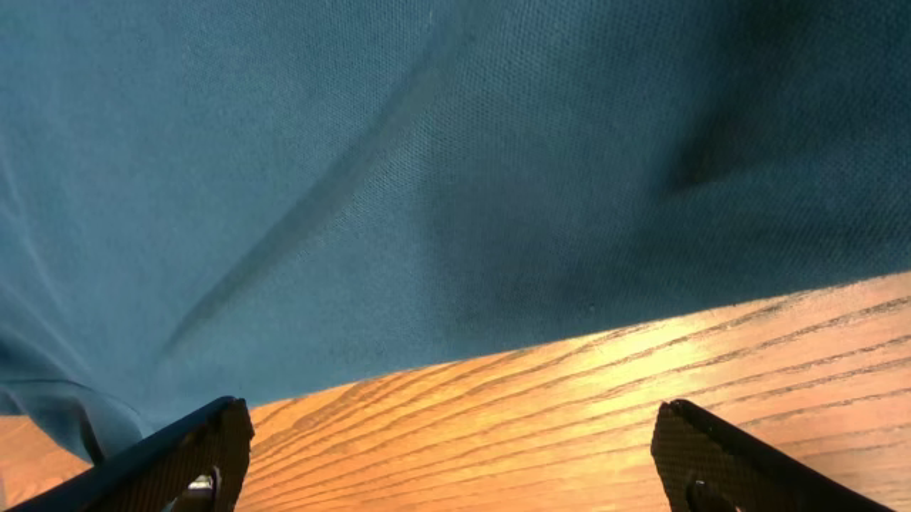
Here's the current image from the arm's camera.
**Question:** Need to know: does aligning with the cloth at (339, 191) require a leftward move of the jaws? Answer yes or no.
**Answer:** yes

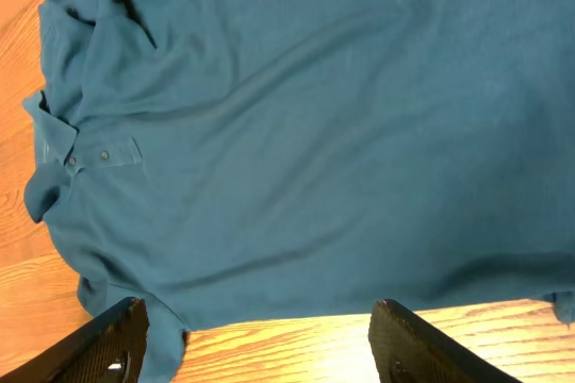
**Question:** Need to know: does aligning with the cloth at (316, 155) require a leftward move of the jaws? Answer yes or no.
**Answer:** no

